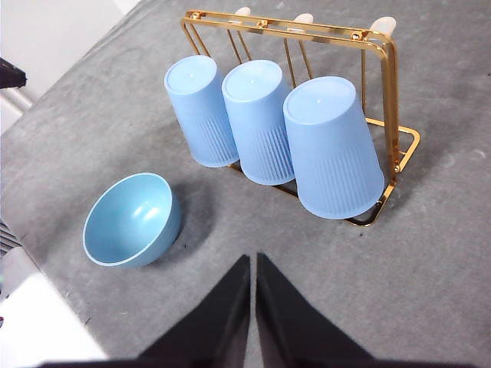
> A vertical line starts at the photo's centre and slides sideways. To cross the placed cup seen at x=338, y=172 before reaching a side edge, which way should it slide, left or right?
right
> Hit the placed cup from its right side, as seen in the image: would it move toward the picture's middle?
yes
